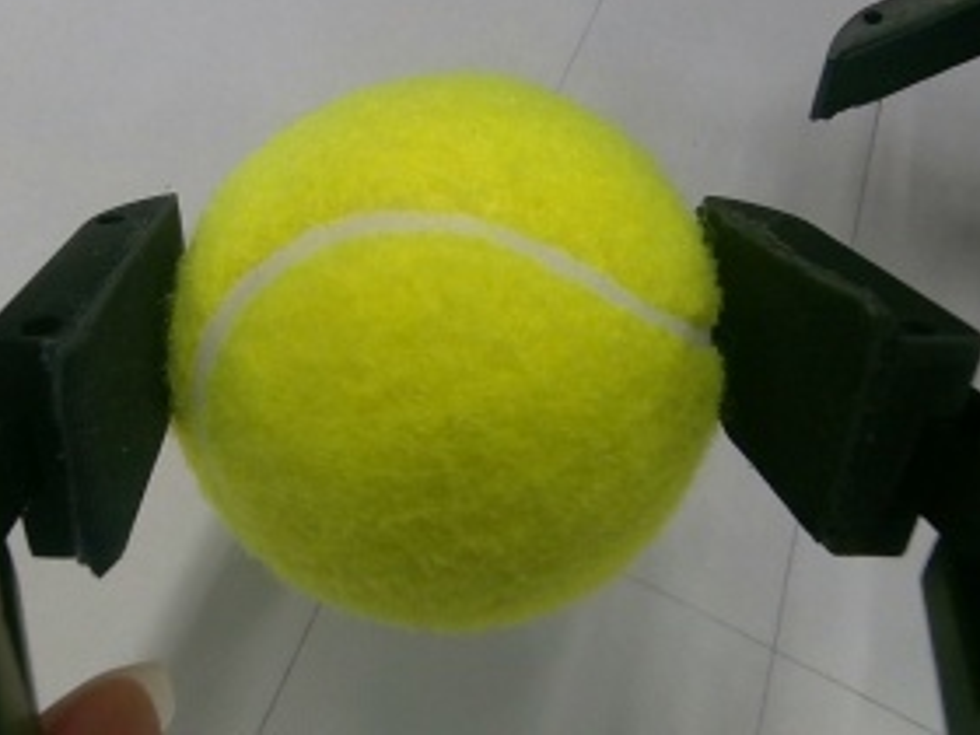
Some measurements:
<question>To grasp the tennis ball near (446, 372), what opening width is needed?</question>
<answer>Around 67 mm</answer>
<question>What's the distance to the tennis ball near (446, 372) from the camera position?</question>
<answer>Around 81 mm</answer>
